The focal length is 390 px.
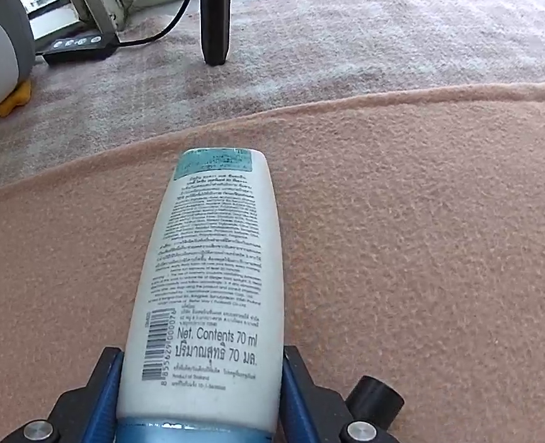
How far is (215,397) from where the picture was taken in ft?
0.277

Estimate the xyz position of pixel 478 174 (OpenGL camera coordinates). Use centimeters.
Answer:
(9.4, 2.3, -15.7)

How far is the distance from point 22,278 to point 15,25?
0.186 metres

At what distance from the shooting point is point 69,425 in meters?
0.068

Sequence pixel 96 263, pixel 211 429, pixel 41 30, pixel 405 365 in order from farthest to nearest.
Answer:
1. pixel 41 30
2. pixel 96 263
3. pixel 405 365
4. pixel 211 429

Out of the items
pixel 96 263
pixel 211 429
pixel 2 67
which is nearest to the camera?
pixel 211 429

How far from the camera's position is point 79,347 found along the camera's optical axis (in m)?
0.132

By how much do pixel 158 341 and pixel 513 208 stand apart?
149mm

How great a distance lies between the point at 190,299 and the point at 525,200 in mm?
148

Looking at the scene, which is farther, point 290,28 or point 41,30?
point 41,30

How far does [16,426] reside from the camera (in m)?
0.114

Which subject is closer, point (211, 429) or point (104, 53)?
point (211, 429)

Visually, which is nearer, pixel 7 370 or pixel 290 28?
pixel 7 370

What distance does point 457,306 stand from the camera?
0.419 ft

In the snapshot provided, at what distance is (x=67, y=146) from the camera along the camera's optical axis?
0.648ft

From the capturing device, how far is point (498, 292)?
0.128m

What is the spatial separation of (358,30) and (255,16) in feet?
0.241

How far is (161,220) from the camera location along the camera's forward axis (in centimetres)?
12.4

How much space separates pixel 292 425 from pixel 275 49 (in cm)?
20.6

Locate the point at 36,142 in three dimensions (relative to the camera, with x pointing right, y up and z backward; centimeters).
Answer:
(-14.4, 5.3, -20.7)

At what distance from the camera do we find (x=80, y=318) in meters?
0.138

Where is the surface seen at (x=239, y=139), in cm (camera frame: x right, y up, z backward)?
(-1.5, 3.8, -17.9)

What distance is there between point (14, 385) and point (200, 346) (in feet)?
0.326
